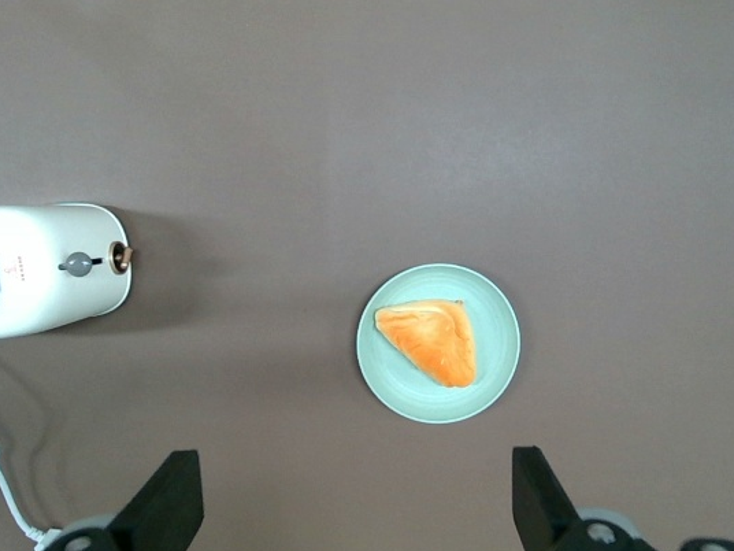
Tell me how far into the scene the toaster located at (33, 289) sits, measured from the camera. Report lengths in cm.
51.3 centimeters.
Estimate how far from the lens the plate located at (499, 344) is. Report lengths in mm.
647 millimeters, roughly.
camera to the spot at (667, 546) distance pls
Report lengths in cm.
Roughly 67.8 centimeters from the viewpoint.
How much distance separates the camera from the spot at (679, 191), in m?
The depth is 0.629 meters.
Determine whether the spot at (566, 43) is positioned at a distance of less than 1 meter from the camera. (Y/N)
Y
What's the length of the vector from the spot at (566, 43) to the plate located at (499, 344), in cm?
approx 37.6 centimeters
